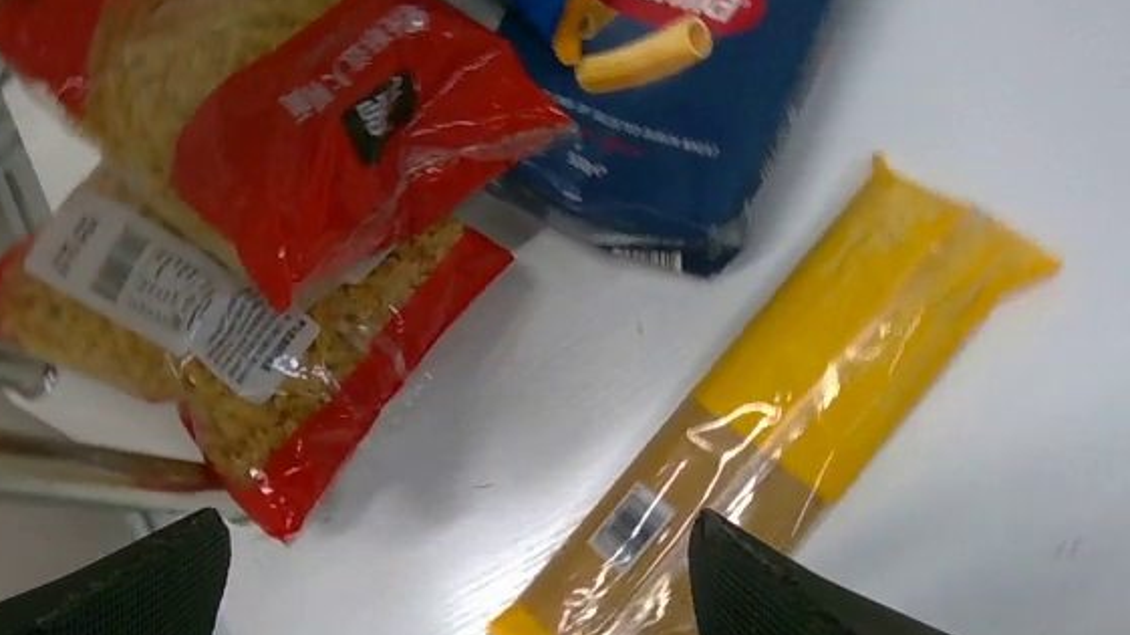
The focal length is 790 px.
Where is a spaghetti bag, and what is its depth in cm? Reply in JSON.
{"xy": [107, 297], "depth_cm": 34.3}
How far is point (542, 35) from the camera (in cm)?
35.7
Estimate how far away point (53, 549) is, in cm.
47.6
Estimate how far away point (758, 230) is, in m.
0.398
